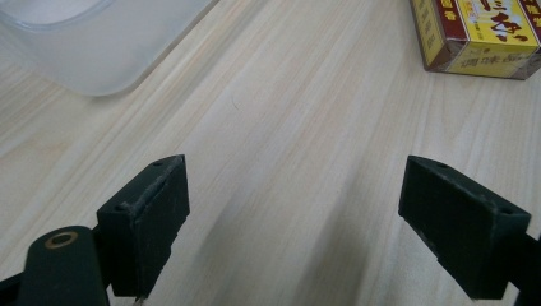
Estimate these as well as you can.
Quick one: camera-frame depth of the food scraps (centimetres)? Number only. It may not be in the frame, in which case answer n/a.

n/a

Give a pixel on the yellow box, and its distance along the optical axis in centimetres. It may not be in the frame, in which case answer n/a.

481,35, 14.3 cm

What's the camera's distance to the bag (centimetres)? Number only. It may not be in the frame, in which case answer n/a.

n/a

